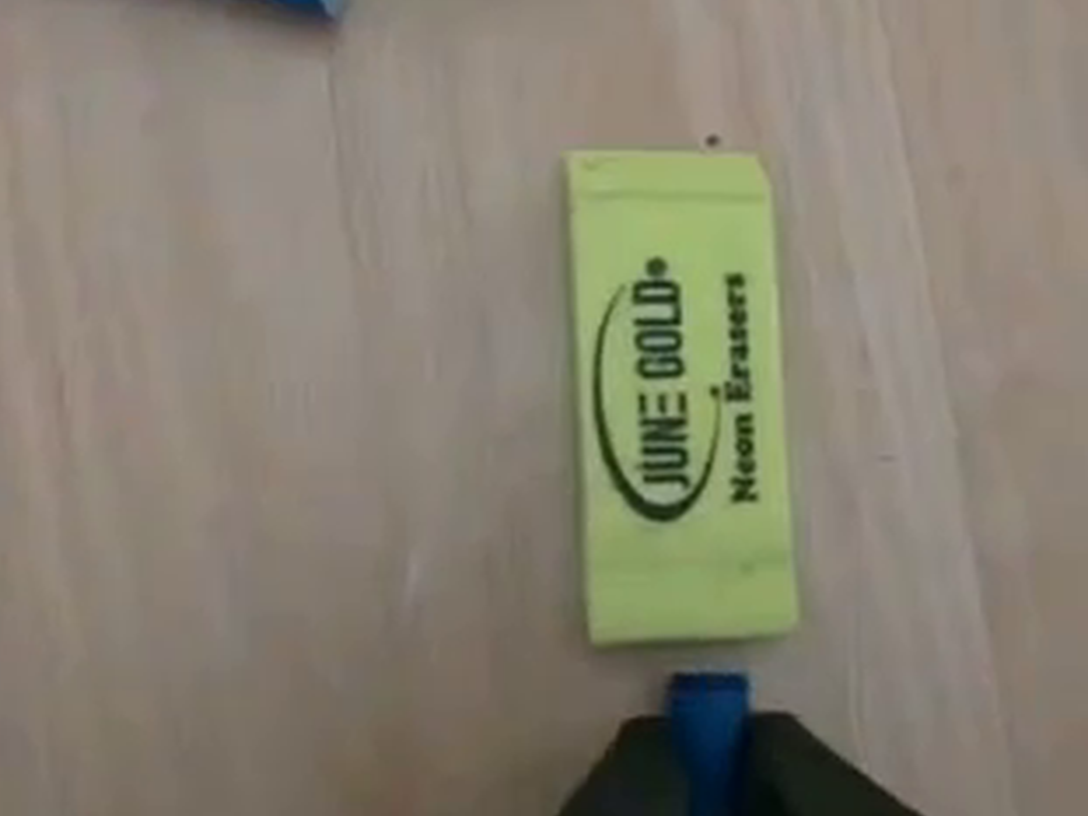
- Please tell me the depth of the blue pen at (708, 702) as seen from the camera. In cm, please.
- ~9 cm
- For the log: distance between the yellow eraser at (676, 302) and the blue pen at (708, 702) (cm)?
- ~3 cm
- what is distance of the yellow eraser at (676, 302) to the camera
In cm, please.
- ~9 cm
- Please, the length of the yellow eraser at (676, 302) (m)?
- ~0.04 m
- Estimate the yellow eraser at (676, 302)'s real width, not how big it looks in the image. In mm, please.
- ~17 mm
